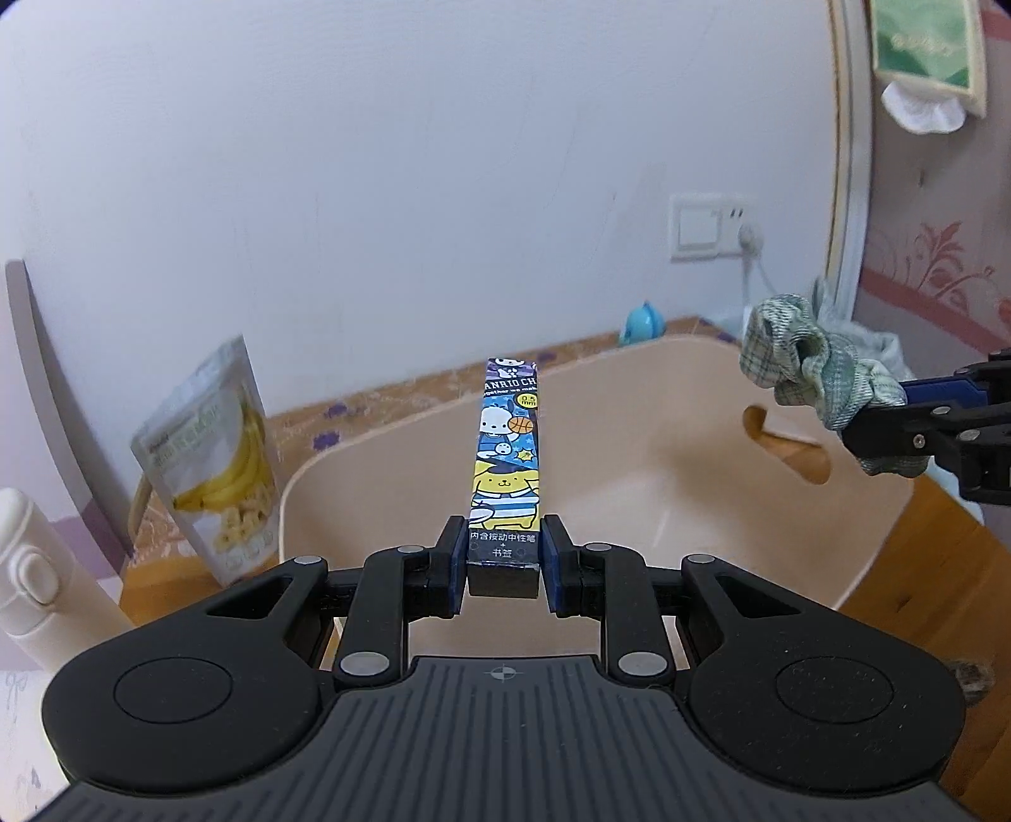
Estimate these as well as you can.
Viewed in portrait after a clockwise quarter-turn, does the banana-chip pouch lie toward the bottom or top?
top

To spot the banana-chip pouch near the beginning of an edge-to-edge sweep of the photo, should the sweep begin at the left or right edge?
left

